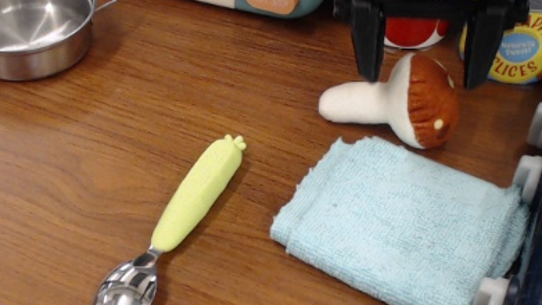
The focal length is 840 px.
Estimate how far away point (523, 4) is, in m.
0.440
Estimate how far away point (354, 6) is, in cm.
45.3
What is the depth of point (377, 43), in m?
0.463
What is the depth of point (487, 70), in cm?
45.7
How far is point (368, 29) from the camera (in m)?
0.458
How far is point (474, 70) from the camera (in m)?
0.458
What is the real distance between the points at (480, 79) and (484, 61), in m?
0.012
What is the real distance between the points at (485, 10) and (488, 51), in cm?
2.3
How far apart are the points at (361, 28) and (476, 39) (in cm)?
6.1
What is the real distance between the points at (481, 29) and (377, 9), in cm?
5.5
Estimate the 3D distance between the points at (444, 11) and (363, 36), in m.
0.044
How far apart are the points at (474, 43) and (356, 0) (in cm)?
6.6
